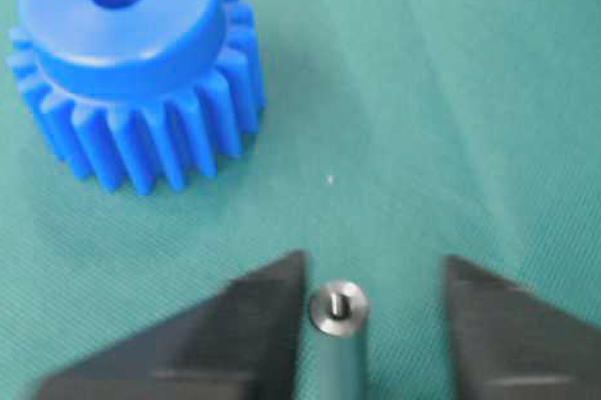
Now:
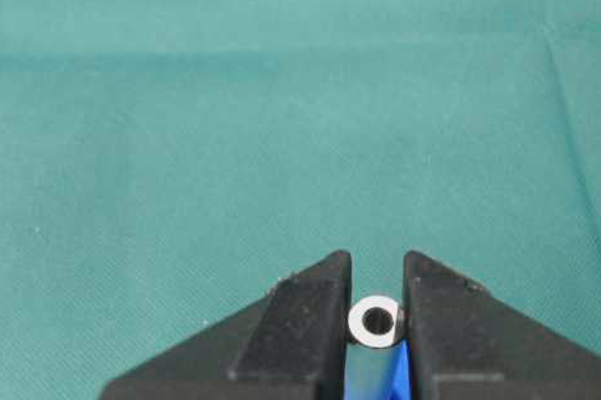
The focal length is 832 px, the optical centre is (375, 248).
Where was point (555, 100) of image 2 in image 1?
out of view
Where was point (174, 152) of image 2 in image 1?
out of view
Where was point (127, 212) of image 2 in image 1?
out of view
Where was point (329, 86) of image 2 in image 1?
out of view
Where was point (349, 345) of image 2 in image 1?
moved
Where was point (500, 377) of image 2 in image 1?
on the gripper
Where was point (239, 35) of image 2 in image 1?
out of view
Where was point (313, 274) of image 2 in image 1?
on the gripper
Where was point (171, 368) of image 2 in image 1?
on the gripper
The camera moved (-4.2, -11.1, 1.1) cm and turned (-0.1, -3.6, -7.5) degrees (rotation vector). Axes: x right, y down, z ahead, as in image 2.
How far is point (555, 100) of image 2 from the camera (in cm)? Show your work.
Same point in image 1: out of view, so can't triangulate
Estimated depth ≈ 30.6 cm
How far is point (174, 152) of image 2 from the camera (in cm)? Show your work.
Same point in image 1: out of view, so can't triangulate
Estimated depth ≈ 29.0 cm
